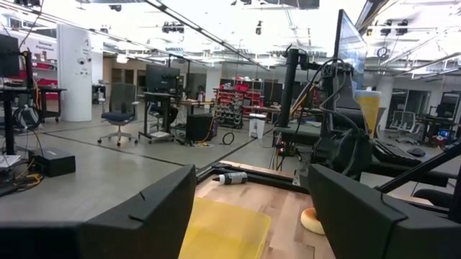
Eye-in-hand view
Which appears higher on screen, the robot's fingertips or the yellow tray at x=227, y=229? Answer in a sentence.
In the 2D image, the robot's fingertips appear higher than the yellow tray at x=227, y=229.
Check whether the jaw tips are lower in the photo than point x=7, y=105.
Yes.
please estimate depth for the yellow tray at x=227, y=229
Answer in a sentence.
I'd say 48.9 cm.
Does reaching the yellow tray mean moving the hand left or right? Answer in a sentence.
I'm going with left.
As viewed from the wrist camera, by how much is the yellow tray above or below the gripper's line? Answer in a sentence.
That's 30.4 cm down, gripper frame.
